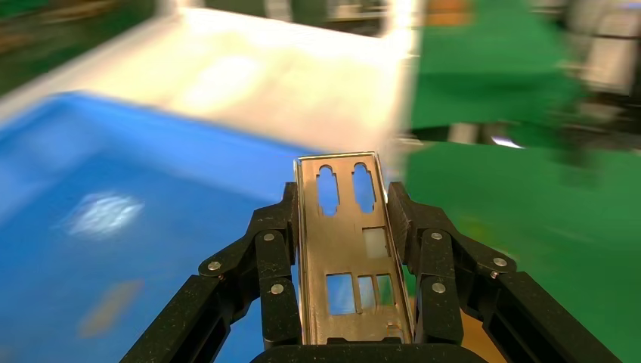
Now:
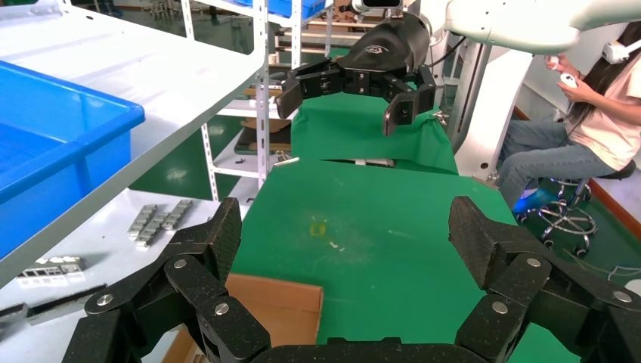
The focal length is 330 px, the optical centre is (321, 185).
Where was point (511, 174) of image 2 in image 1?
out of view
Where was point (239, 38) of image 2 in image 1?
out of view
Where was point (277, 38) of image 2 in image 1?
out of view
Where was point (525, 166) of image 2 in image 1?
out of view
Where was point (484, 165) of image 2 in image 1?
out of view
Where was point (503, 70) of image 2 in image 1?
out of view
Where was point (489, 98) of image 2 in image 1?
out of view
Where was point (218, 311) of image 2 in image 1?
on the gripper
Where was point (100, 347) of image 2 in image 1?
on the gripper
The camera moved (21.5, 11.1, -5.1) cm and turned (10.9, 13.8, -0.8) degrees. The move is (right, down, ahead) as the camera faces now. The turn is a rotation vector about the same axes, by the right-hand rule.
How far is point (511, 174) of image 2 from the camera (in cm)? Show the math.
Same point in image 1: out of view, so can't triangulate
Estimated depth ≈ 165.4 cm
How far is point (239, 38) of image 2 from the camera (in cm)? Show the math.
Same point in image 1: out of view, so can't triangulate
Estimated depth ≈ 443.5 cm
